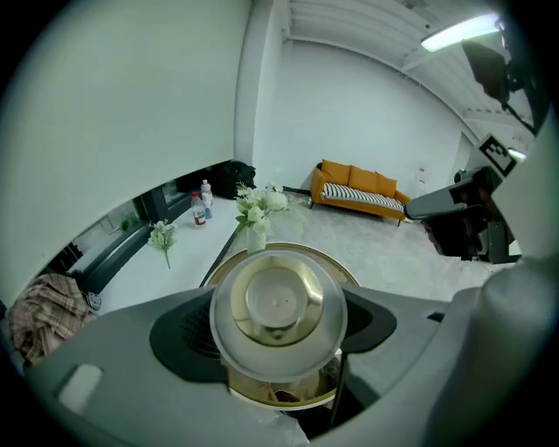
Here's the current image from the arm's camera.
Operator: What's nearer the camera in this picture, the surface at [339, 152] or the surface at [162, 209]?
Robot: surface at [162, 209]
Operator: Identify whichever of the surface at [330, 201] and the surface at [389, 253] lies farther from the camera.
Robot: surface at [330, 201]
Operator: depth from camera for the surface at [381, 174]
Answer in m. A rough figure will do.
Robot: 2.0
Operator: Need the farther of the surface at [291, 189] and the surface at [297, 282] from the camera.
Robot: surface at [291, 189]
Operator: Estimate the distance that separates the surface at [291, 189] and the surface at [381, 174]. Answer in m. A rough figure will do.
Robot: 1.8
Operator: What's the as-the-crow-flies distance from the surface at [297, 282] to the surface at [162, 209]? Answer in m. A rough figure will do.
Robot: 0.8
